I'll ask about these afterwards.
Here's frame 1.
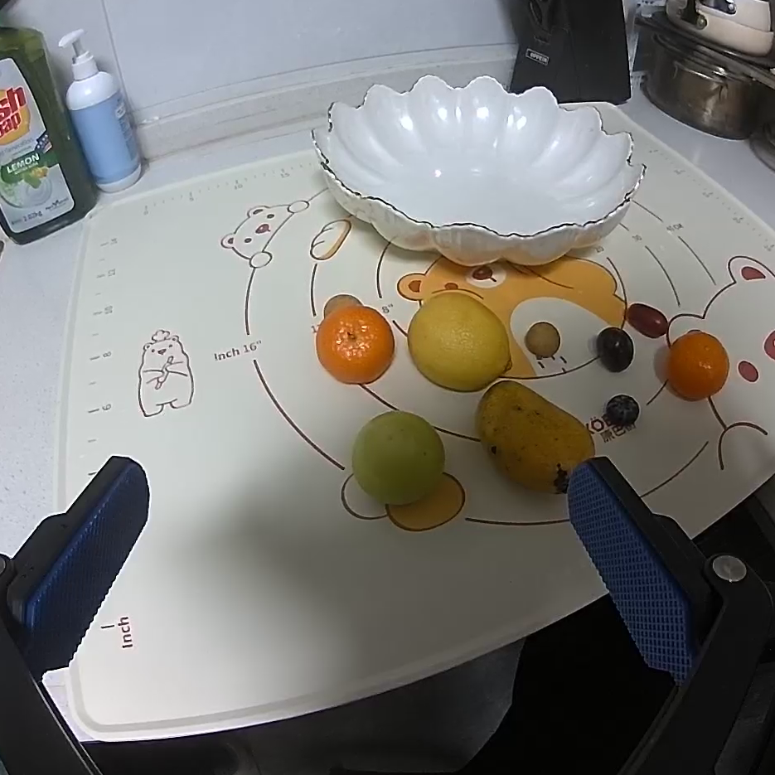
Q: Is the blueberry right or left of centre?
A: Right.
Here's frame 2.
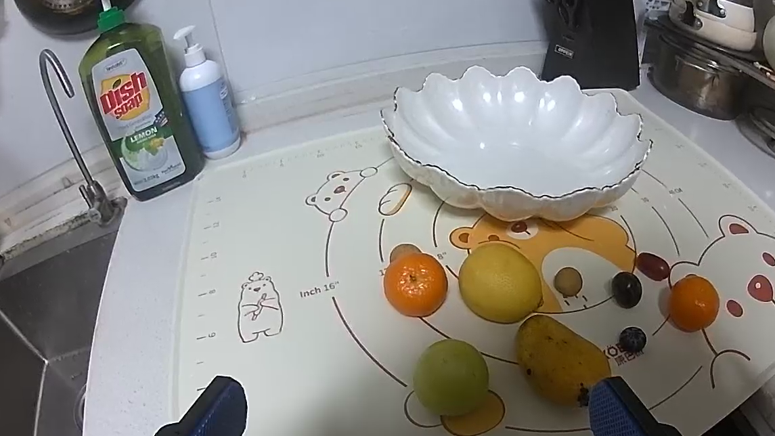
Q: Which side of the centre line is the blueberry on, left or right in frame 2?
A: Right.
